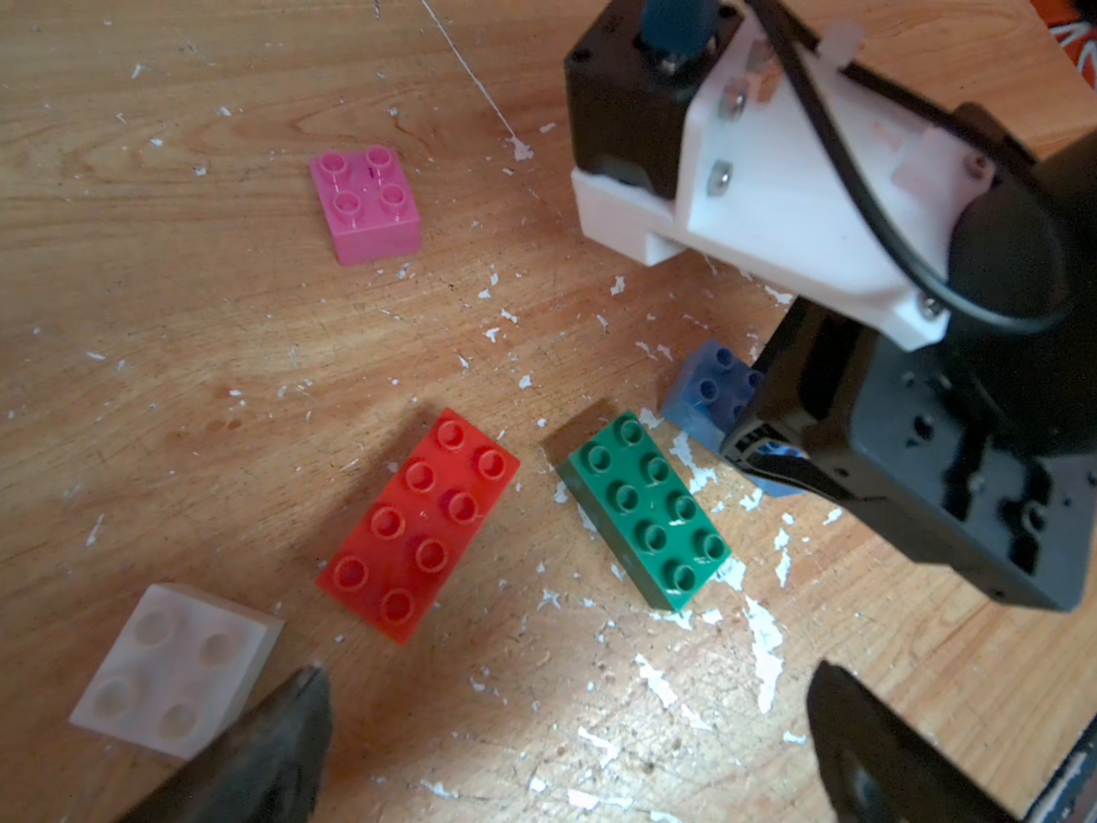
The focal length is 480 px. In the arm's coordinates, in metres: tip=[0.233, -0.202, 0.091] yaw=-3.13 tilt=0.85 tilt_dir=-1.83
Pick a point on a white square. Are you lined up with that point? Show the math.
White square: pixel (176, 669)
Spot straight below the gripper: (497, 651)
Error right in the picture ≈ -0.087 m
Error up in the picture ≈ 0.000 m
Picture right, in the arm's axes = (cos(yaw), sin(yaw)) = (cos(-3.13), sin(-3.13)) = (-1.000, -0.012)
Picture up, in the arm's axes = (-sin(yaw), cos(yaw)) = (0.012, -1.000)
Move = error right × picture right + error up × picture up = -0.087 × (-1.000, -0.012) + 0.000 × (0.012, -1.000) = (0.087, 0.001) m
New position = tip + move = (0.233, -0.202) + (0.087, 0.001) = (0.320, -0.201) m
Distance to move = √(0.087² + 0.001²) = 0.087 m
Lined up (within 0.02 m)? 0.087 ≥ 0.02, so no
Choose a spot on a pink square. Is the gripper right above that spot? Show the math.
Pink square: pixel (365, 206)
Spot straight below the gripper: (497, 651)
Error right in the picture ≈ -0.058 m
Error up in the picture ≈ 0.145 m
Picture right, in the arm's axes = (cos(yaw), sin(yaw)) = (cos(-3.13), sin(-3.13)) = (-1.000, -0.012)
Picture up, in the arm's axes = (-sin(yaw), cos(yaw)) = (0.012, -1.000)
Move = error right × picture right + error up × picture up = -0.058 × (-1.000, -0.012) + 0.145 × (0.012, -1.000) = (0.060, -0.144) m
New position = tip + move = (0.233, -0.202) + (0.060, -0.144) = (0.293, -0.346) m
Distance to move = √(0.060² + (-0.144)²) = 0.156 m
Lined up (within 0.02 m)? 0.156 ≥ 0.02, so no
